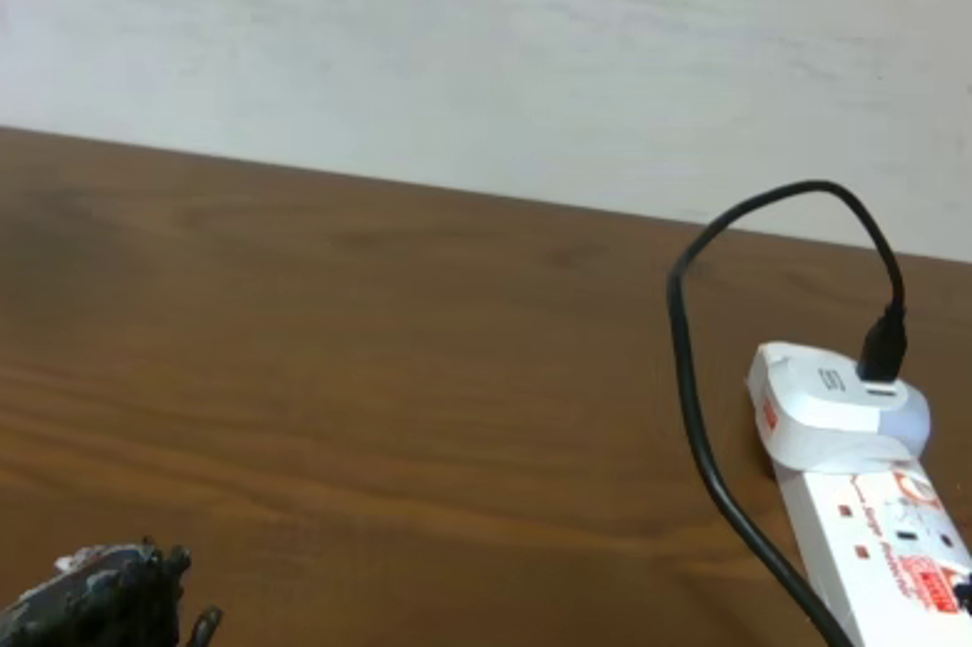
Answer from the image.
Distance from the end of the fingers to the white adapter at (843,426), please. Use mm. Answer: ~266 mm
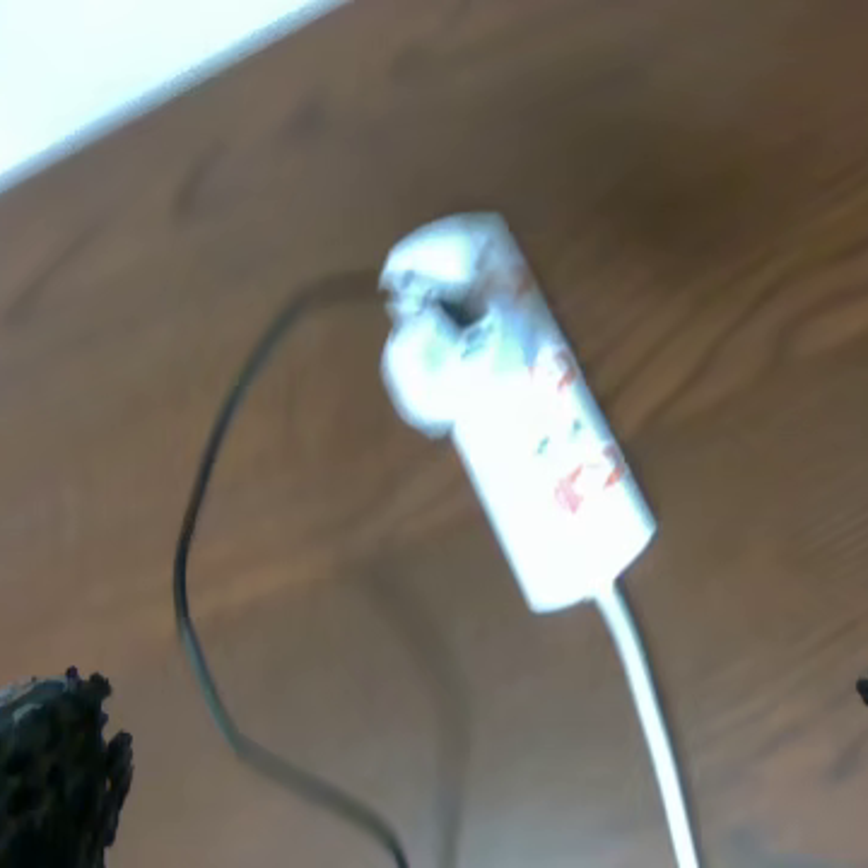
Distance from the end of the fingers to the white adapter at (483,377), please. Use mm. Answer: ~278 mm
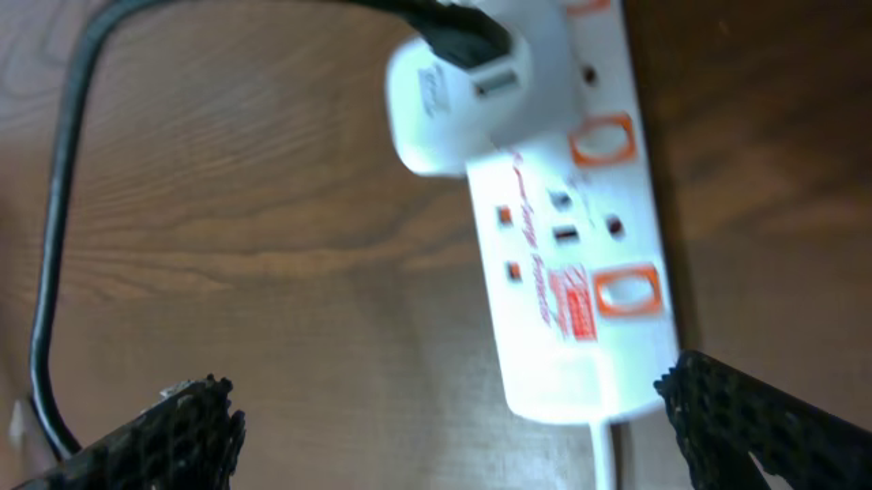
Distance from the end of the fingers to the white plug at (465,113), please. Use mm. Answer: ~92 mm
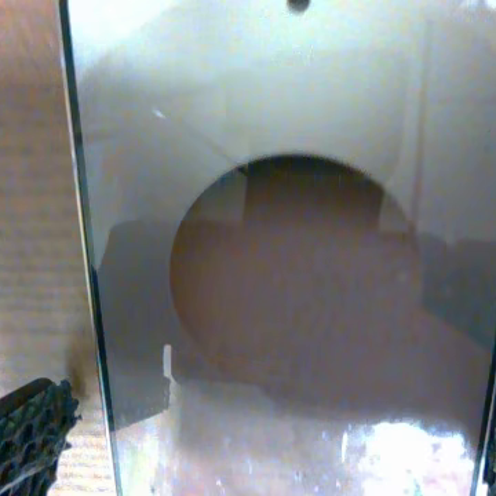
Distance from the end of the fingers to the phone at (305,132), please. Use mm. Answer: ~57 mm
